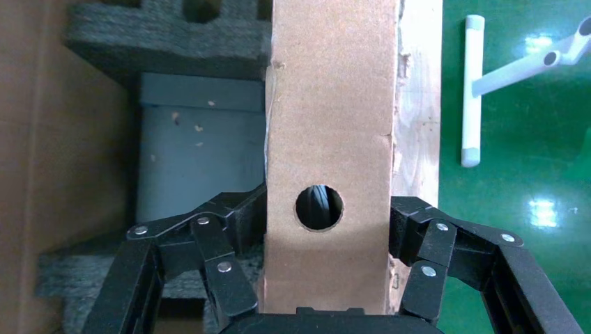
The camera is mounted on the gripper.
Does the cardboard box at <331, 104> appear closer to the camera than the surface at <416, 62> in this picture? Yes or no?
Yes.

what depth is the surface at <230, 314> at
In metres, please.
0.071 metres, roughly.

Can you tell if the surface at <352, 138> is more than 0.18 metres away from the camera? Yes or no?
No.

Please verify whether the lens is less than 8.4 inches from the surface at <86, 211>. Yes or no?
No.

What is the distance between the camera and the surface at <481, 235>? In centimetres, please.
It's about 10.3 centimetres away.

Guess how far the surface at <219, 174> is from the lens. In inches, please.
Maybe 16.2 inches.

